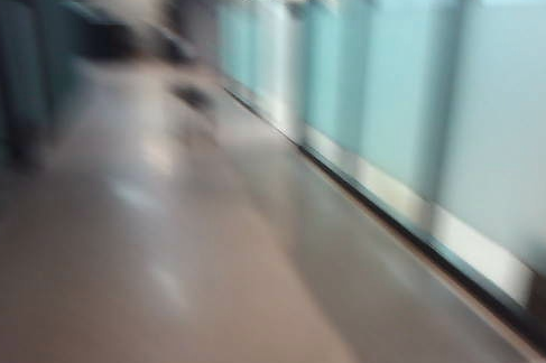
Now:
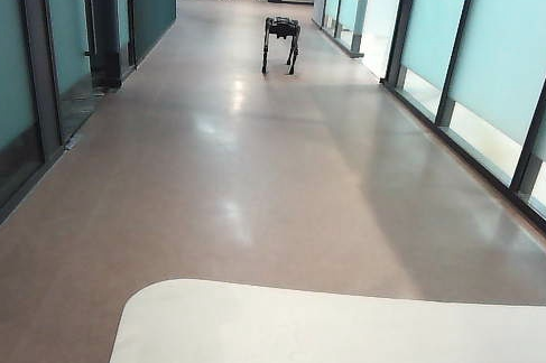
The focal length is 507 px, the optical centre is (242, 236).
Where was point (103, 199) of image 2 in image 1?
[27, 290]
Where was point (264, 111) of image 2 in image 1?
[184, 179]
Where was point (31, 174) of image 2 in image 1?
out of view
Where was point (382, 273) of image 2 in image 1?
[313, 332]
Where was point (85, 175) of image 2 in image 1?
[6, 265]
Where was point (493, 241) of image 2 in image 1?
[410, 287]
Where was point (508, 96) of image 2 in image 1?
[404, 152]
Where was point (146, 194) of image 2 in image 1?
[72, 278]
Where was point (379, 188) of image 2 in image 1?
[301, 246]
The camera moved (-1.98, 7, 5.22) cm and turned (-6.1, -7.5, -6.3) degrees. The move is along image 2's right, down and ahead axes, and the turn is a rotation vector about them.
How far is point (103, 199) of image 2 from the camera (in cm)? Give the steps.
Same point in image 1: (27, 290)
Lens distortion: small
Without the rotation = (27, 290) rotated by (6.1, 7.5, 6.3) degrees = (101, 215)
Disparity in y = 215 − 199 = 16 px
Pixels from centre = 215 − 236 = -21 px
Depth = (focal length × move down − pixels from centre × move ahead) / disparity = (507 × 7 − (-21) × 5.22) / 16 = (3549 − (-109.62)) / 16 = 3658.62 / 16 = 228.7 cm
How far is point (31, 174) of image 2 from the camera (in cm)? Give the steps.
Same point in image 1: out of view, so can't triangulate
Estimated depth ≈ 239.7 cm
